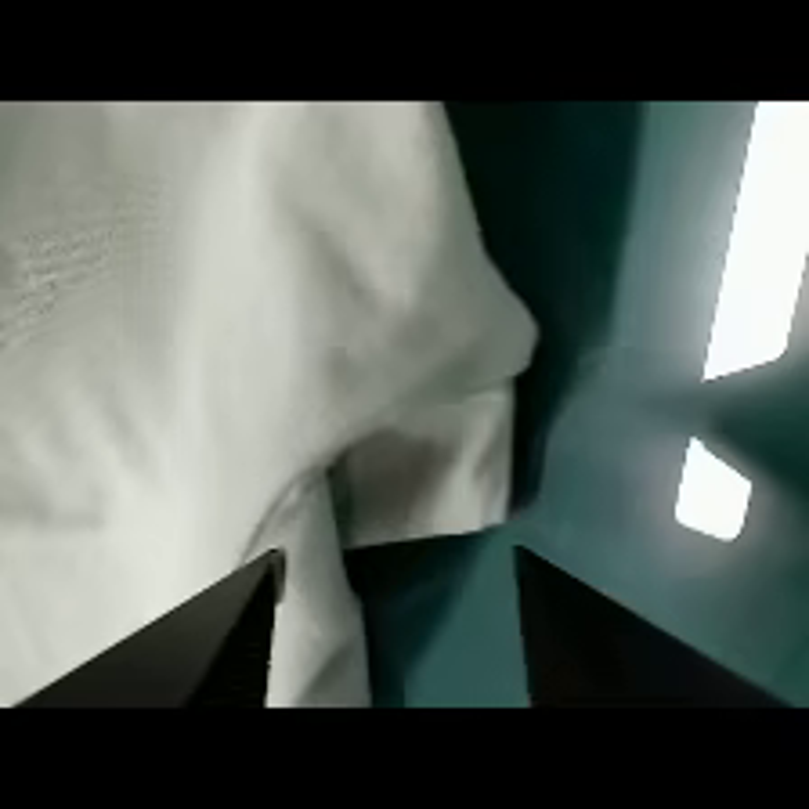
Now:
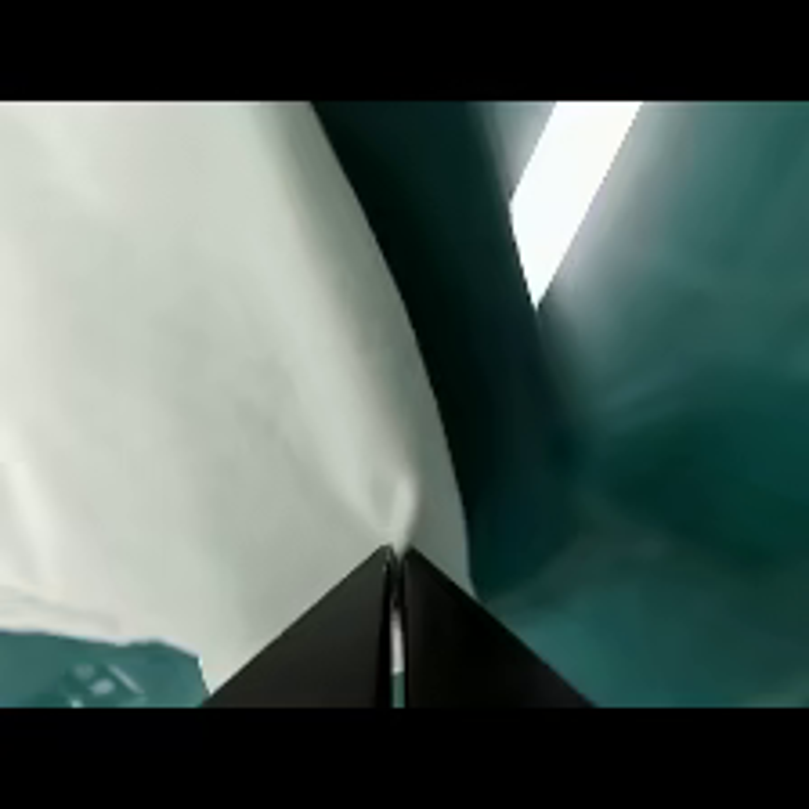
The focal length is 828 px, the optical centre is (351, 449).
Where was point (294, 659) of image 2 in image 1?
on the gripper
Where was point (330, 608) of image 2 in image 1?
on the gripper
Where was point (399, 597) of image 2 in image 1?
on the gripper
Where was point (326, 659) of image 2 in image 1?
on the gripper
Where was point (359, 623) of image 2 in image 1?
on the gripper
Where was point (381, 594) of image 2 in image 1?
on the gripper
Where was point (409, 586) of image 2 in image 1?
on the gripper
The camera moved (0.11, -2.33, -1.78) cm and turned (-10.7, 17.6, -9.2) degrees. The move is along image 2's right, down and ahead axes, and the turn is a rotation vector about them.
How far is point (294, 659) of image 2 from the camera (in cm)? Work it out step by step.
Match in image 1: it moves with the camera, so can't triangulate
Estimated depth ≈ 11.7 cm
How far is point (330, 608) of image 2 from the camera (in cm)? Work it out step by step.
Match in image 1: it moves with the camera, so can't triangulate
Estimated depth ≈ 13.5 cm
